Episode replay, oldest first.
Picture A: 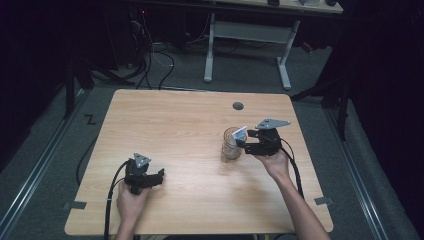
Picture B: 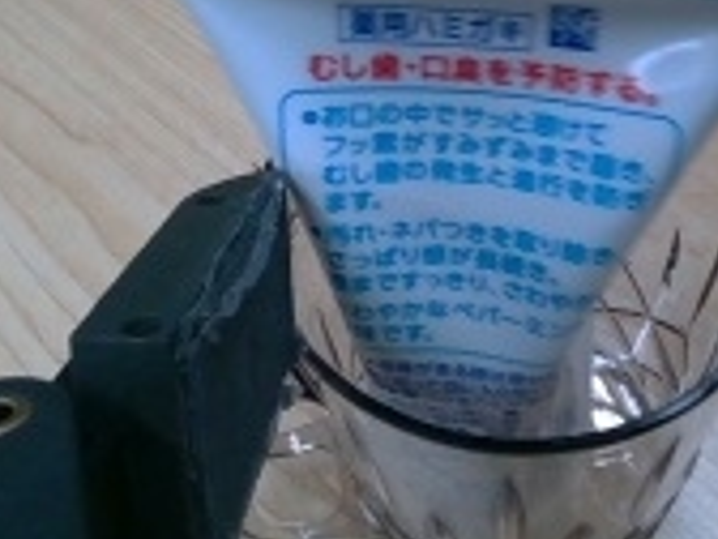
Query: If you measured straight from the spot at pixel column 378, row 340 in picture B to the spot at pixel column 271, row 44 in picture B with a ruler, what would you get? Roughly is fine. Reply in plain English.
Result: 0.03 meters or so.
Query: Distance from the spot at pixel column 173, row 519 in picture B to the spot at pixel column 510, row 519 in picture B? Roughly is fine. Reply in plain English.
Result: Somewhere around 0.07 meters.
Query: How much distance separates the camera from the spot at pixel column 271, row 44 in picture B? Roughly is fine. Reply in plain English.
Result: The spot at pixel column 271, row 44 in picture B sits about 0.10 meters away.
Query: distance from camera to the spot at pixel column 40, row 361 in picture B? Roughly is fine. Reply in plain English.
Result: Roughly 0.25 meters.
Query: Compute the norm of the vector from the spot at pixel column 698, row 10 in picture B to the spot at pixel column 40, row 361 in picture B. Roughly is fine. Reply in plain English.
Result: About 0.21 meters.
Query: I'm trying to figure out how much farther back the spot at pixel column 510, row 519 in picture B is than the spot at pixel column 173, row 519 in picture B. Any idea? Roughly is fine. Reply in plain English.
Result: Around 0.06 meters, I think.
